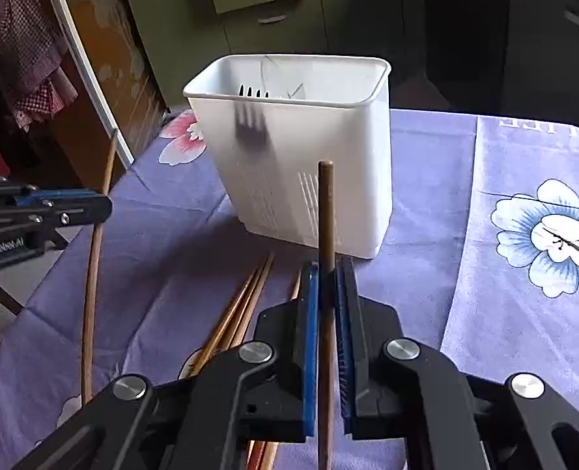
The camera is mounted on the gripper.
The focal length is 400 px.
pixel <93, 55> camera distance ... 125.9 centimetres.
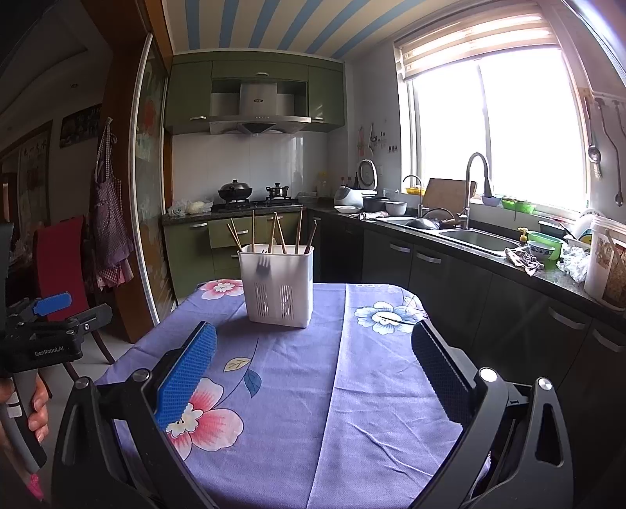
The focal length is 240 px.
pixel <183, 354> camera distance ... 8.3 centimetres.
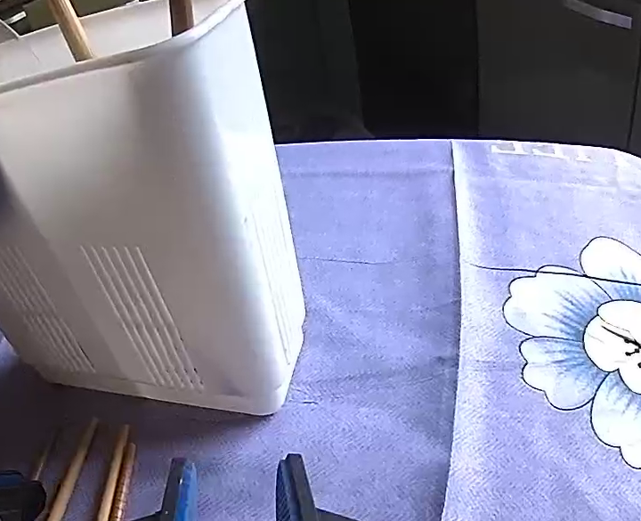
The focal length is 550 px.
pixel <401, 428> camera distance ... 21.7 centimetres.
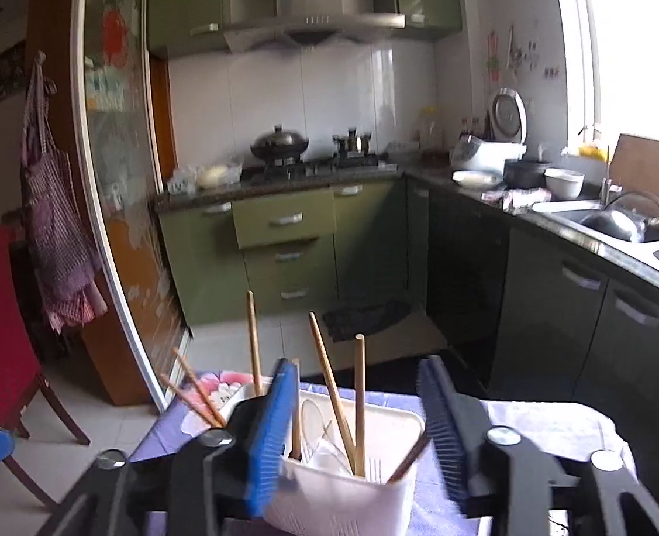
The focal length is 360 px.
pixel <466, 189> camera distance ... 126.4 centimetres.
